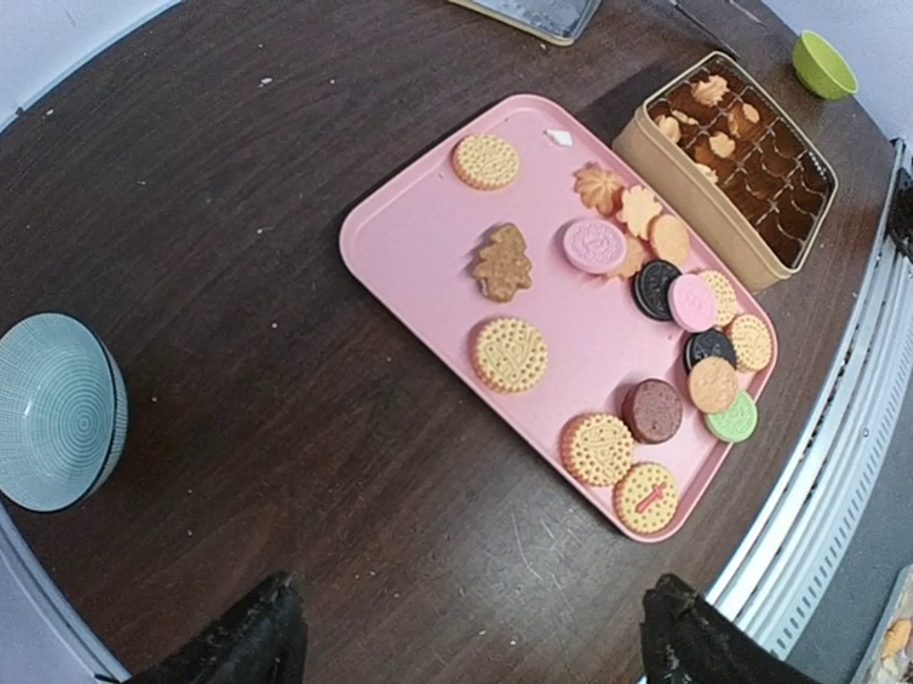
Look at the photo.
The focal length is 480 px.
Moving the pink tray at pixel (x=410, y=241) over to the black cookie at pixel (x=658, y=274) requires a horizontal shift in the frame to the right.
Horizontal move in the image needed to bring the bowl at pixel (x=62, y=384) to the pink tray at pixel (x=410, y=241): right.
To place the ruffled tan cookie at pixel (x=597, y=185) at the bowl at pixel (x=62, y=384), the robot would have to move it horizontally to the left in the image.
